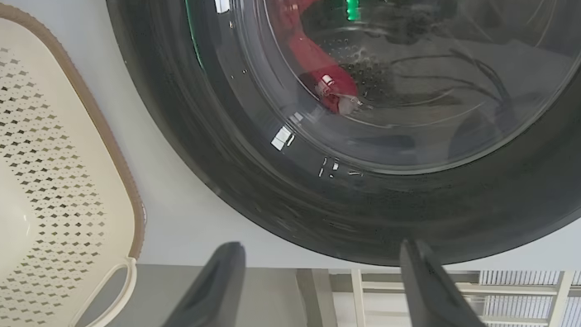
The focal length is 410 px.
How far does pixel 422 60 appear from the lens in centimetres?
43.8

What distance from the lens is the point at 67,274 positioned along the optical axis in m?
0.504

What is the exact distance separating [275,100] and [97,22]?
0.204 m

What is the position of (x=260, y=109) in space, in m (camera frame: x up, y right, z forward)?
(0.055, -0.030, 0.437)

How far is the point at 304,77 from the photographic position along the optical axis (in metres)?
0.461

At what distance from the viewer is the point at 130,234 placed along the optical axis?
0.522m

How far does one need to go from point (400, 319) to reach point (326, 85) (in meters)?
1.446

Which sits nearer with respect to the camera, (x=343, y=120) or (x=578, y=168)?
(x=578, y=168)

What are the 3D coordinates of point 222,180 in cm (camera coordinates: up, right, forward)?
(-1.9, -7.0, 42.7)

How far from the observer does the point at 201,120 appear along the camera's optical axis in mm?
417

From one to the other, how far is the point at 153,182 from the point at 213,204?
8.1cm

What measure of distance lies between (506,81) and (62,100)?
1.515 ft

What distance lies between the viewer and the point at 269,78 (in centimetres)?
44.0

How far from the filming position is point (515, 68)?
1.273 ft

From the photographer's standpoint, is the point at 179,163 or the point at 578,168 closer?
the point at 578,168

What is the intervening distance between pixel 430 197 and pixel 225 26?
0.880 feet

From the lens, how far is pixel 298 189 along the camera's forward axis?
44.3 centimetres

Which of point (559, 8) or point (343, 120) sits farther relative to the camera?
point (343, 120)

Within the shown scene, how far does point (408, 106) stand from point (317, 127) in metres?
0.105

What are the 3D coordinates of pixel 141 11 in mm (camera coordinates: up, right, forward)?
(132, -129, 380)

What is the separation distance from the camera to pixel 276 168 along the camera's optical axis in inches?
17.33
